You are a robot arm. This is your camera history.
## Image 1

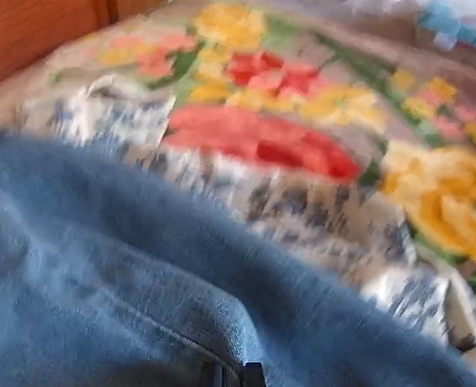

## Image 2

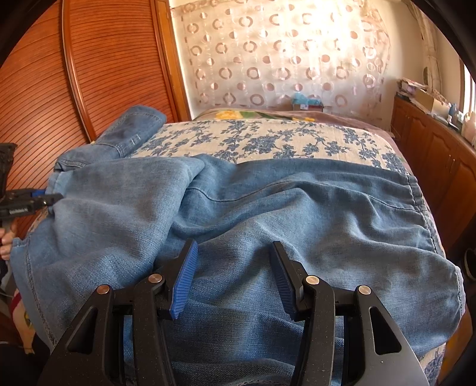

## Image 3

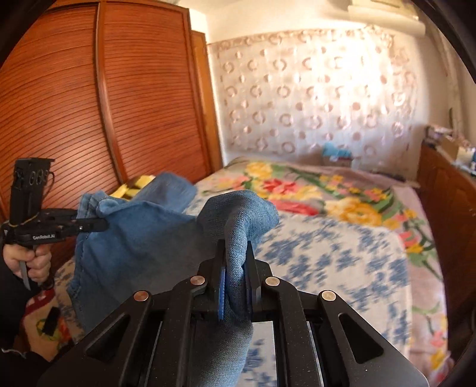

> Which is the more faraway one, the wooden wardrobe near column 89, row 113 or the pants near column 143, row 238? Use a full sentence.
In terms of distance to the camera, between the wooden wardrobe near column 89, row 113 and the pants near column 143, row 238 the larger belongs to the wooden wardrobe.
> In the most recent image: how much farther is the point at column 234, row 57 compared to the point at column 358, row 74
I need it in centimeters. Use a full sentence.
The extra depth of the point at column 234, row 57 over the point at column 358, row 74 is 54.1 cm.
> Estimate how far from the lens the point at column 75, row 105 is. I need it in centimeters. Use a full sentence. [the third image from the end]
The depth of the point at column 75, row 105 is 57.9 cm.
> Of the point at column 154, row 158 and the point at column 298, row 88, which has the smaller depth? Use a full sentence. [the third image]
Weighing the point at column 154, row 158 against the point at column 298, row 88 for camera distance, the nearer is the point at column 154, row 158.
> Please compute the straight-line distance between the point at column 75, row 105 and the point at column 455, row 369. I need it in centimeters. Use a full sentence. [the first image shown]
Taking depth into account, the point at column 75, row 105 and the point at column 455, row 369 are 60.3 cm apart.
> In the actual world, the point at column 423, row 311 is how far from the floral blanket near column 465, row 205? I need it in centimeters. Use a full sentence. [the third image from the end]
The real-world distance between the point at column 423, row 311 and the floral blanket near column 465, row 205 is approximately 34.6 cm.
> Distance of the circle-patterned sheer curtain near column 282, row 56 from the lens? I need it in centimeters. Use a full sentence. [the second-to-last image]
The range from the camera to the circle-patterned sheer curtain near column 282, row 56 is 140.0 cm.
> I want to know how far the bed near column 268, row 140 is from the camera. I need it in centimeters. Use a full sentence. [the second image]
From the lens, the bed near column 268, row 140 is about 28.6 cm away.
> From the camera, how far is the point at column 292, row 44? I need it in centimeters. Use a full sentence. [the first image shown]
Looking through the camera, the point at column 292, row 44 is about 95.4 cm away.
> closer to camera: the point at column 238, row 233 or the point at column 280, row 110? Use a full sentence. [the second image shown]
Weighing the point at column 238, row 233 against the point at column 280, row 110 for camera distance, the nearer is the point at column 238, row 233.
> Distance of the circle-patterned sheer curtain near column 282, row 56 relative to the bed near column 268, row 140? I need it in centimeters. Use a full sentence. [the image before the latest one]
A straight line from the bed near column 268, row 140 to the circle-patterned sheer curtain near column 282, row 56 would be 178.4 cm long.
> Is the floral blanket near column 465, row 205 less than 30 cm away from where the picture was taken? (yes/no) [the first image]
no
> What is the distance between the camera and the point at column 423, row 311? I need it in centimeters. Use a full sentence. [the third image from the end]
The camera is separated from the point at column 423, row 311 by 33.3 cm.
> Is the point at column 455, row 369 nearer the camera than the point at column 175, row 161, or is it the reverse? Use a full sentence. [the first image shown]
When the point at column 455, row 369 and the point at column 175, row 161 are compared by distance to the camera, the closer is the point at column 455, row 369.
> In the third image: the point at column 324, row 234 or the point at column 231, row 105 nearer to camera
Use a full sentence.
Between the point at column 324, row 234 and the point at column 231, row 105, the one closer to the camera is the point at column 324, row 234.
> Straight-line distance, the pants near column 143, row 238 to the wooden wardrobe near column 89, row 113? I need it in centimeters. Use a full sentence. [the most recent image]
The wooden wardrobe near column 89, row 113 lies at a distance from the pants near column 143, row 238 of about 86.4 cm.
